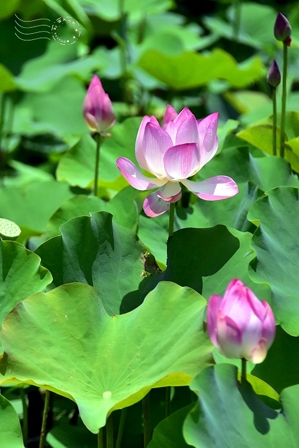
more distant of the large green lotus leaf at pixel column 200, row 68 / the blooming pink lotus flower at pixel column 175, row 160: the large green lotus leaf
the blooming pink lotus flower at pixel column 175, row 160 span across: 0.18 meters
